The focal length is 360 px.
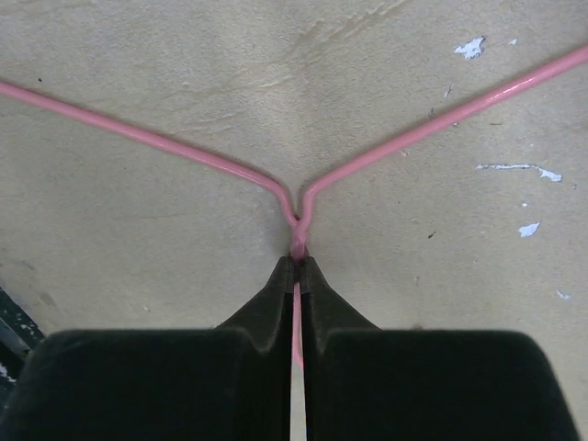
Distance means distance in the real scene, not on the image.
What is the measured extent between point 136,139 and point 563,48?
0.147 m

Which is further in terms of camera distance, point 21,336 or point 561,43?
point 21,336

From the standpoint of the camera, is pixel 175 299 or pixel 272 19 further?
pixel 175 299

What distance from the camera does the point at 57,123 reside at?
13.5 centimetres

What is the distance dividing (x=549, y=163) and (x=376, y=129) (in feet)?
0.207

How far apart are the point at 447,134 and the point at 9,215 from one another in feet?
0.598

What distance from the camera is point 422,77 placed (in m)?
0.118

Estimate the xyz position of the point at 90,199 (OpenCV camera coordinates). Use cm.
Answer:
(-8.7, -1.1, 14.8)

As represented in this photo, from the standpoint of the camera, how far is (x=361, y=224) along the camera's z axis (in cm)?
14.3

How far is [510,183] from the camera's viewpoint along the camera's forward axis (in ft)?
0.428

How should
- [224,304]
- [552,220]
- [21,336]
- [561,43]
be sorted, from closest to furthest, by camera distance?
1. [561,43]
2. [552,220]
3. [224,304]
4. [21,336]

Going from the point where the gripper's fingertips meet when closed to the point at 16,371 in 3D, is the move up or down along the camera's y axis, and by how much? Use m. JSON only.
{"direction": "down", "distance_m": 0.067}

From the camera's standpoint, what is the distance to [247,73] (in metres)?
0.122

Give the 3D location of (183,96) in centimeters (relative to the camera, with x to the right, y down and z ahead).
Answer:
(-4.1, -4.5, 12.7)

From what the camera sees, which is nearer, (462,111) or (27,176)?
(462,111)

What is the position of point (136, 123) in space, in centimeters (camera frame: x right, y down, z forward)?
(-6.0, -3.8, 13.2)

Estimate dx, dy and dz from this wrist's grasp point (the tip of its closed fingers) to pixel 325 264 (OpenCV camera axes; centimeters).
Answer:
(1.2, 0.1, 0.3)

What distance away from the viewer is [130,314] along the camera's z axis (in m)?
0.174

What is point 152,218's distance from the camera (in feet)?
0.491

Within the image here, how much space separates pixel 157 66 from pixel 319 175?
68 millimetres

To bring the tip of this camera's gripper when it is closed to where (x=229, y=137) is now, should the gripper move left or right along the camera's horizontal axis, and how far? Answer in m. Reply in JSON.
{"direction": "left", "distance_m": 0.025}

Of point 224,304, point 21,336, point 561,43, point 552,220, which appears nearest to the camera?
point 561,43

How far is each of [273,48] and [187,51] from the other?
0.095ft

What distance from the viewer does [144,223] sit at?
151mm

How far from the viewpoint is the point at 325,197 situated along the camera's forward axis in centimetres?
13.9

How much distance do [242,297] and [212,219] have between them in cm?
4.0

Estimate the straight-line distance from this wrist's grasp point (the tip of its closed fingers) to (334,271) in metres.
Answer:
0.017
